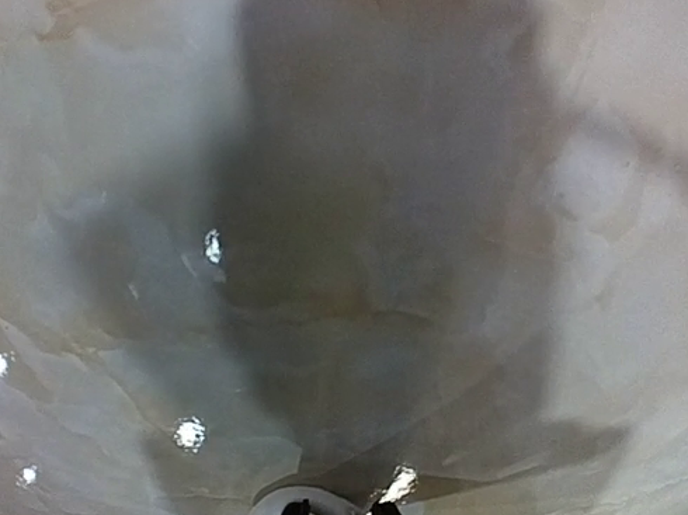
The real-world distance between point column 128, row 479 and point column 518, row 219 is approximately 10.1 centimetres.
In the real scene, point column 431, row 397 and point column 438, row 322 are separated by 1.7 centimetres, point to point.
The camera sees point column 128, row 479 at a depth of 9.7 centimetres.
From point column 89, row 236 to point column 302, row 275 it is 3.4 centimetres.
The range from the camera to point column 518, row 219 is 6.4 centimetres.
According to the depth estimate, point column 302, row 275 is 6.9 centimetres from the camera.
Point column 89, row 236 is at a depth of 6.6 centimetres.
